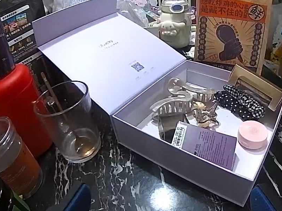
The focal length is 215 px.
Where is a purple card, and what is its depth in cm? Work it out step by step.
Location: (210, 148)
Endpoints: (174, 134), (235, 154)
Size in the image = √((235 − 174)² + (154 − 134)²) = 64 px
Physical size ≈ 9.0 cm
Depth = focal length × physical size / size in the image = 215 × 9.0 / 64 = 30.2 cm
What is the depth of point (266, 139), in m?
0.314
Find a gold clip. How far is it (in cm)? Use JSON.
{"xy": [205, 112], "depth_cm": 35.8}
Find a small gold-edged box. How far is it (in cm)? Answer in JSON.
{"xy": [257, 89], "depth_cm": 34.0}
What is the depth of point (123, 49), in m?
0.399
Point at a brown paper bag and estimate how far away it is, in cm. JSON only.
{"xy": [231, 25], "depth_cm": 38.7}
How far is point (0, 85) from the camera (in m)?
0.240
